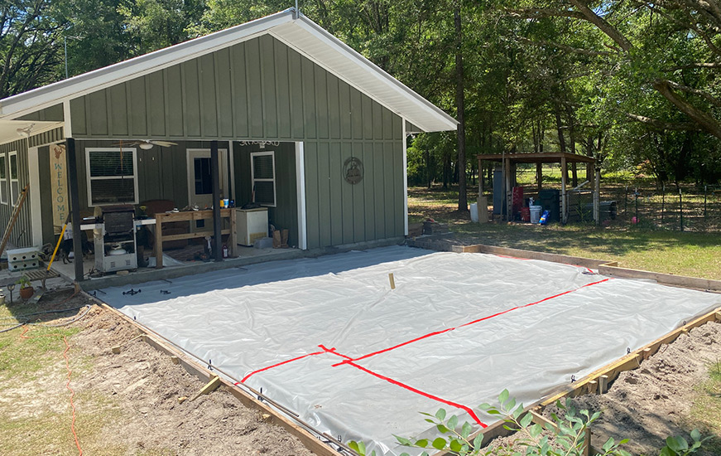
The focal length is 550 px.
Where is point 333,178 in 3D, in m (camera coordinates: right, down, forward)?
(-0.55, -0.99, 11.20)

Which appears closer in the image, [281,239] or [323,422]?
[323,422]

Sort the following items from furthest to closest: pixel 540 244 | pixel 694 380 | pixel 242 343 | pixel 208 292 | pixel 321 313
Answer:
pixel 540 244 > pixel 208 292 > pixel 321 313 > pixel 242 343 > pixel 694 380

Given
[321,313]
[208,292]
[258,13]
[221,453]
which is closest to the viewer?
[221,453]

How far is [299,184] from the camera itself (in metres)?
10.7

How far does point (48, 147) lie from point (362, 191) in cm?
613

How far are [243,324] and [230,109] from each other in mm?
4663

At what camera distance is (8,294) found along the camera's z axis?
8.16 meters

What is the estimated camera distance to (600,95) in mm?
16094

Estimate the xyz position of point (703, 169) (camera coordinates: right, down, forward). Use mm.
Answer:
(15705, -2674, 25422)

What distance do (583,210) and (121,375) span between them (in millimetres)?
14171

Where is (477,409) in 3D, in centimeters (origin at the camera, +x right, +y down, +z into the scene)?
(80, 125, 382)

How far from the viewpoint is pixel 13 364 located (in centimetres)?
555

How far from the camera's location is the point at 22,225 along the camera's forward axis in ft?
38.7

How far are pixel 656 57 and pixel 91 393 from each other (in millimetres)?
12527

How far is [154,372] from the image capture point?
509cm

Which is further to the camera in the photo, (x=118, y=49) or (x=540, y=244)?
(x=118, y=49)

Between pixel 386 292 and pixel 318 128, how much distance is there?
4.37 metres

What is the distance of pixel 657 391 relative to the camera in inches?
174

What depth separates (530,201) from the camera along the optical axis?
1642 centimetres

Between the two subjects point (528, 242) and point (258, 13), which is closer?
point (528, 242)

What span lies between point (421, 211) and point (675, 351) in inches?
629

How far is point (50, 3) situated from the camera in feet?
71.1
